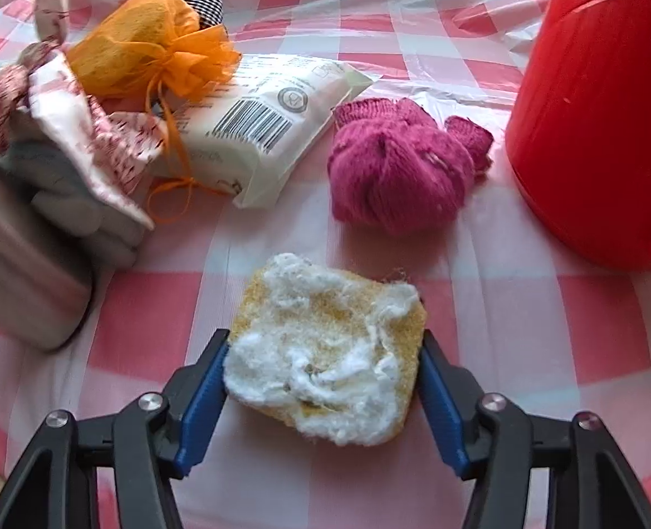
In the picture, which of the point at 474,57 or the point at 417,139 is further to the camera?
the point at 474,57

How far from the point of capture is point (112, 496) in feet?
0.328

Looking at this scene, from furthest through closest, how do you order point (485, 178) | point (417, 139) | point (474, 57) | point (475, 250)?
point (474, 57) > point (485, 178) > point (475, 250) > point (417, 139)

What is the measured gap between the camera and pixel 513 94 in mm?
212

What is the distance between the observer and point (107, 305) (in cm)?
14.7

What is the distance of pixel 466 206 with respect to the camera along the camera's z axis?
0.160 metres

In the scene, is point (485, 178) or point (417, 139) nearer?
point (417, 139)

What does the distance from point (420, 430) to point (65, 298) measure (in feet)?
0.545

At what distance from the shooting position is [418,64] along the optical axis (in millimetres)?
238

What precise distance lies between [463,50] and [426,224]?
0.781 ft

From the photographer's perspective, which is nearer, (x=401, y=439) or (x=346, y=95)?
(x=401, y=439)

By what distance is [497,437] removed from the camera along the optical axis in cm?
6.4

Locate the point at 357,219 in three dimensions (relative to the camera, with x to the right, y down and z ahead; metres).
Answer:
(0.012, -0.017, 0.126)

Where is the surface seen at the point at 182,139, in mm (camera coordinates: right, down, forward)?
(-68, -59, 145)

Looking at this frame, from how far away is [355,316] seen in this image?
107 mm

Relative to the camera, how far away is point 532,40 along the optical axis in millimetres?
229

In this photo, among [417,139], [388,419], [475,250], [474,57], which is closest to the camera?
[388,419]

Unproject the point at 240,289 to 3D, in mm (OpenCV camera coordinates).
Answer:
(-37, 11, 147)

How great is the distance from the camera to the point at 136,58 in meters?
0.137

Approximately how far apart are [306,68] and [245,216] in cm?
8.8

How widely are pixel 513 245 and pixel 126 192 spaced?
0.185 meters

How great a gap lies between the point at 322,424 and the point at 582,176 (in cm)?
13.9

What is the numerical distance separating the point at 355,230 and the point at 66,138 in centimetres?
12.9
